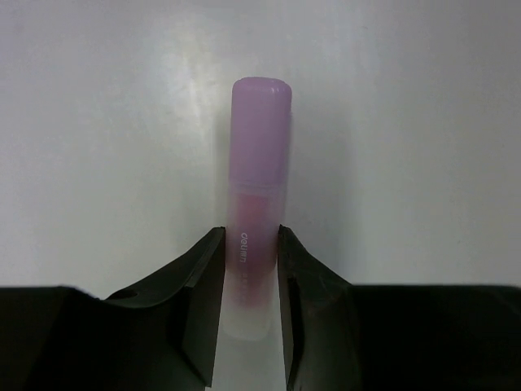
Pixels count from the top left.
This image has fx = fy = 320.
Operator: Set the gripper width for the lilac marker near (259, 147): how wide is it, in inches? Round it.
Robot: 1 inch
